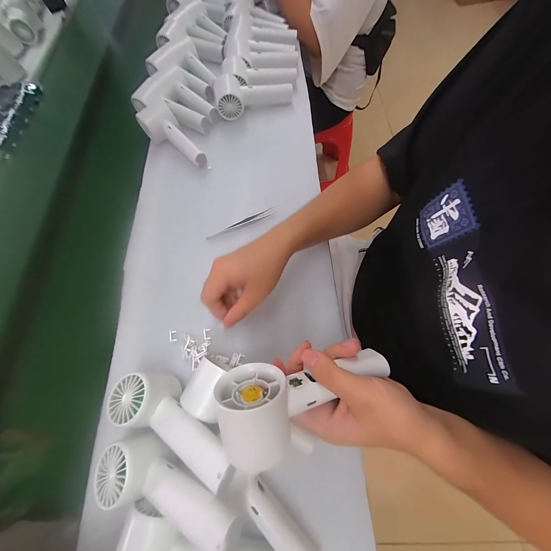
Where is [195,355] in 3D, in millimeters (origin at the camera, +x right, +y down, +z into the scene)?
(-111, 112, 321)

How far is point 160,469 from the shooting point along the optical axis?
23.3cm

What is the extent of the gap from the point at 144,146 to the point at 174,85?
11.67 inches

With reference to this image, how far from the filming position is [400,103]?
185.0 centimetres

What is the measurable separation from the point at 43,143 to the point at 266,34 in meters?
0.59

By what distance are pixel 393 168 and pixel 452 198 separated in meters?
0.10

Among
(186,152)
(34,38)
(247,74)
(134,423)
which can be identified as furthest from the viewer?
(34,38)

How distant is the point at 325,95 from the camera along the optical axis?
75.0 cm

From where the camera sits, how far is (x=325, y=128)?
0.85 meters

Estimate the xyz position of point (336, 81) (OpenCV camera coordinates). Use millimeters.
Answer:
(191, -609, 728)

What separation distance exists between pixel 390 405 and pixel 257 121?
20.75 inches

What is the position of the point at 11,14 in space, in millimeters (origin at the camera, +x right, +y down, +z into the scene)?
(-638, -630, 559)

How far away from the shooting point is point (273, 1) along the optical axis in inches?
25.34

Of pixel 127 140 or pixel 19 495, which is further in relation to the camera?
pixel 127 140

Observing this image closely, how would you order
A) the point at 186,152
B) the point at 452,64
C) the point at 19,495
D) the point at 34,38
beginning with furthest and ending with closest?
the point at 452,64 > the point at 34,38 > the point at 186,152 > the point at 19,495

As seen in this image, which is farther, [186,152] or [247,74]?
[247,74]

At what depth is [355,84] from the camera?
0.76 metres

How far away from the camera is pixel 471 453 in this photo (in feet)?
0.62

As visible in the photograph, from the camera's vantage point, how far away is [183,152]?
17.21 inches

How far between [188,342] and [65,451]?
9.11 inches

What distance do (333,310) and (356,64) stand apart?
82.2cm

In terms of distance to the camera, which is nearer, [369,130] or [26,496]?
[26,496]

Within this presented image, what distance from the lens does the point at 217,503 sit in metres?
0.20
